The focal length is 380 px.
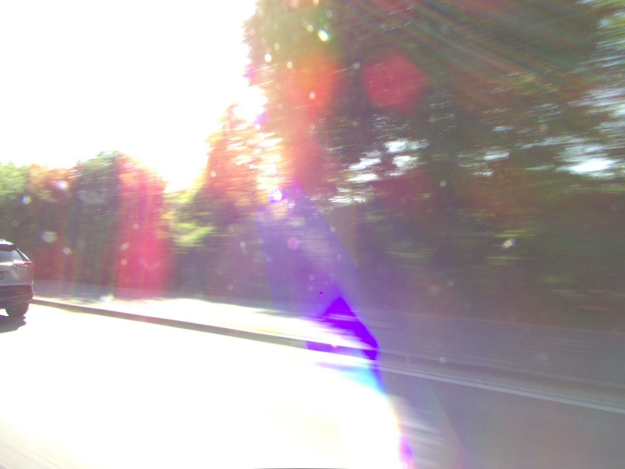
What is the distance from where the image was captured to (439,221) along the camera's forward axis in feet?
33.5

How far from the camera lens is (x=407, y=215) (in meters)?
8.81

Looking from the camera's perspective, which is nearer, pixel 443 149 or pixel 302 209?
pixel 443 149

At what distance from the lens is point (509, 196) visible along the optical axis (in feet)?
26.0

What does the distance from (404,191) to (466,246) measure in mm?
2887

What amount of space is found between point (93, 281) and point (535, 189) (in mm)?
13972

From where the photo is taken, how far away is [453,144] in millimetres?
7292

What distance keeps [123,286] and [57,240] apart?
4.64 metres

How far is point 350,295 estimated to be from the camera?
8865 millimetres

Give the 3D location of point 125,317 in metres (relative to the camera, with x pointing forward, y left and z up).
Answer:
(8.29, 4.12, -1.75)

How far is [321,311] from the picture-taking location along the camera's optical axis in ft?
26.5

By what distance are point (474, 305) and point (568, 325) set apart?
1.61 m

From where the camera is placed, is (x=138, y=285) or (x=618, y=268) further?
(x=138, y=285)

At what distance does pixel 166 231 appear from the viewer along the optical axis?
39.2 ft

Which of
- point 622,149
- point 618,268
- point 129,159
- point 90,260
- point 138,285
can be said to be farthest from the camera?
point 129,159

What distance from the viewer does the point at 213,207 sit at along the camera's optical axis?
39.1ft

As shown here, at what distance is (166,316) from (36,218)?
12420mm

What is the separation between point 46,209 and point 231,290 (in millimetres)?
11327

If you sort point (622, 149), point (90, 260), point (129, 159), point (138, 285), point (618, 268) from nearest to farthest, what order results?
point (618, 268) → point (622, 149) → point (138, 285) → point (90, 260) → point (129, 159)

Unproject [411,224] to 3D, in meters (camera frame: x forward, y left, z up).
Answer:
(9.38, -2.39, 0.23)

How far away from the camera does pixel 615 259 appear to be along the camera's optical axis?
691 centimetres

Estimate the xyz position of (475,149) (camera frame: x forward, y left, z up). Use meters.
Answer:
(7.24, -3.01, 1.51)

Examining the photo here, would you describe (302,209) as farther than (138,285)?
Yes
